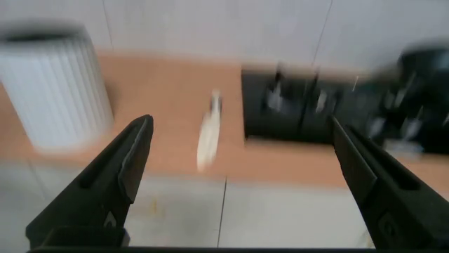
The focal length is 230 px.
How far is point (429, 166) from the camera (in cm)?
50.0
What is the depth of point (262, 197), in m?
0.474
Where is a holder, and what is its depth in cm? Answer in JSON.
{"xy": [57, 83], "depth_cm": 36.3}
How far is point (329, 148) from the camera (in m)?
0.504
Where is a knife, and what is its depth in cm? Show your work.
Pixel: (209, 133)
Edges: (199, 129), (219, 132)
Size in the image = sqrt((219 - 199)^2 + (132 - 129)^2) = 20 px
Physical size ≈ 4.4 cm
Distance = focal length * physical size / size in the image = 230 * 4.4 / 20 = 50.6 cm
